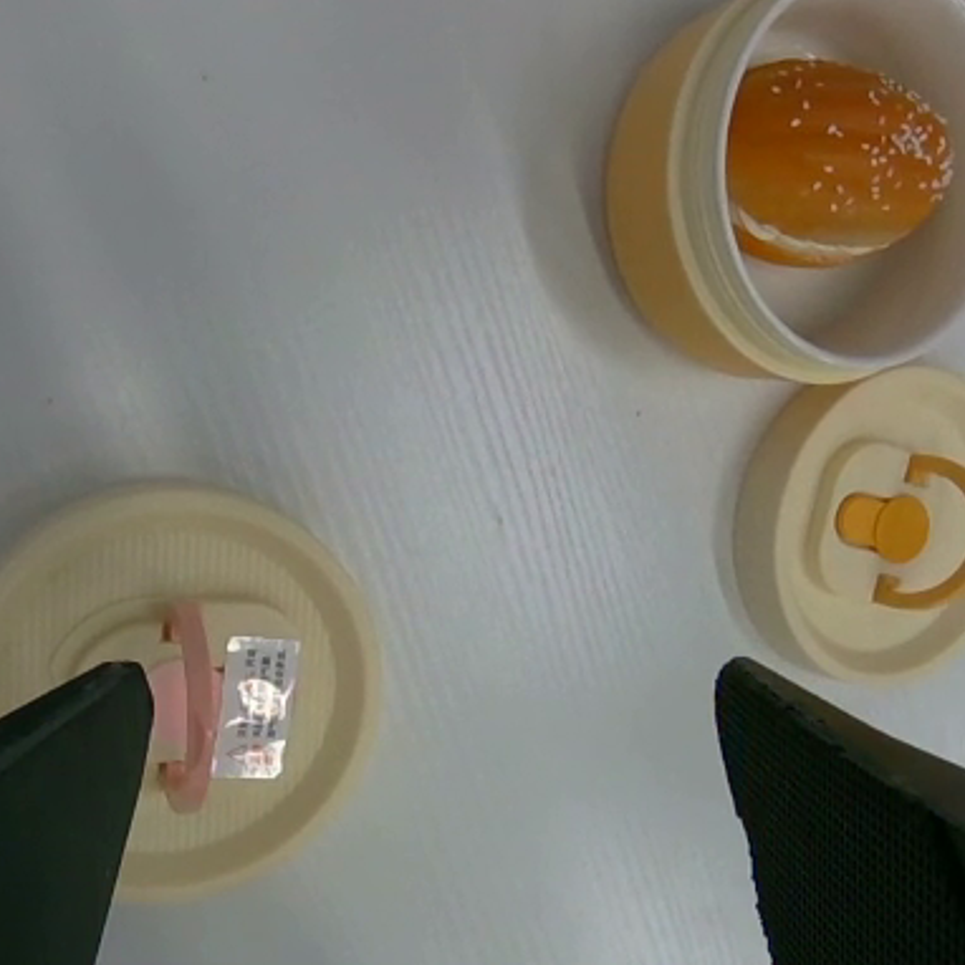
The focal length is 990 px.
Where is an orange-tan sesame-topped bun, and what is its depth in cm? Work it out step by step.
Pixel: (839, 160)
Endpoints: (838, 64), (838, 263)
Apparent size = 263 - 64 = 199 px
Physical size ~ 5.4 cm
Depth = focal length * physical size / apparent size = 990 * 5.4 / 199 = 26.9 cm
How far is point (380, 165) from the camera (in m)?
0.274
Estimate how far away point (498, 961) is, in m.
0.330
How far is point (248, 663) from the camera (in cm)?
26.5
